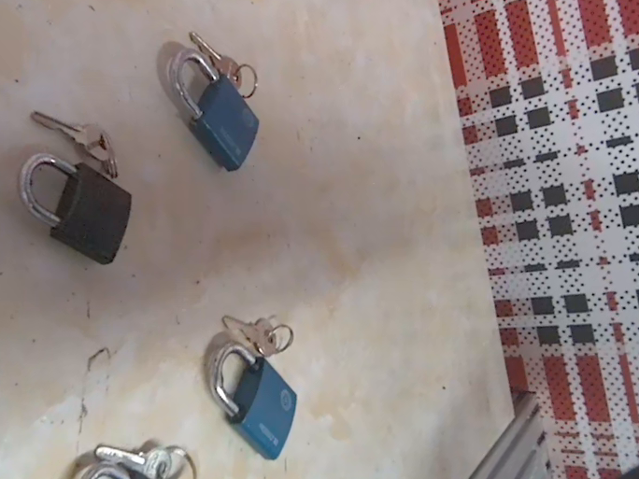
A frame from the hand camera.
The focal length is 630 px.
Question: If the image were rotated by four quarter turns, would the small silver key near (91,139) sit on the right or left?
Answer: left

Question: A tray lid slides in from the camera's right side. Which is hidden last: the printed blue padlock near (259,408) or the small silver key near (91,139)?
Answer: the small silver key

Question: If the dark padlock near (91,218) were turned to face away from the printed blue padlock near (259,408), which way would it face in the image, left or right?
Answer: left

